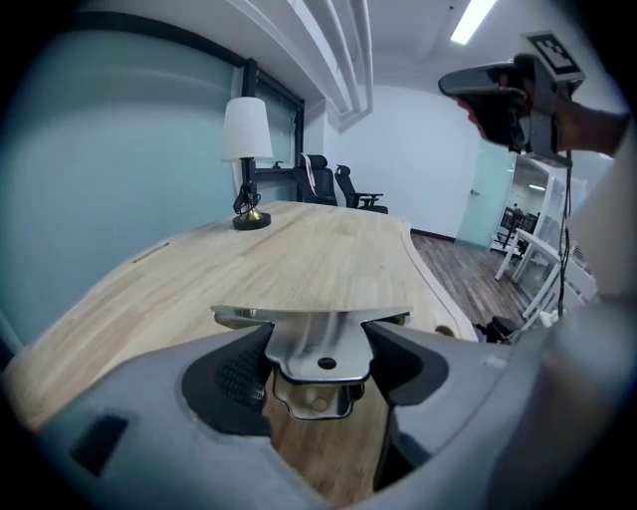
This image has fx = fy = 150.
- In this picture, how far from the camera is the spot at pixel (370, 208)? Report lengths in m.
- I'd estimate 2.03 m.
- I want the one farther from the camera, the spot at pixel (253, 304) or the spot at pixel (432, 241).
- The spot at pixel (432, 241) sits farther back.
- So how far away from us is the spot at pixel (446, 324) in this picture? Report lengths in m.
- Estimated at 0.17 m.
